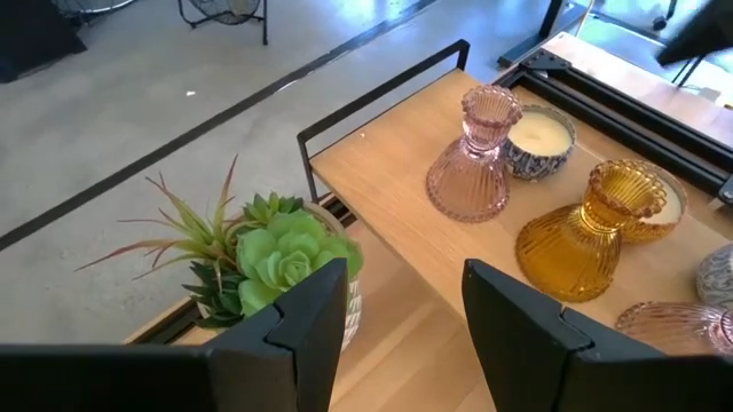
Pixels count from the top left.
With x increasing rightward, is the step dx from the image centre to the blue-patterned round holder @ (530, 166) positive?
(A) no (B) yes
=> B
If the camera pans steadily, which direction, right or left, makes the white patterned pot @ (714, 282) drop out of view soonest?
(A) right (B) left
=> B
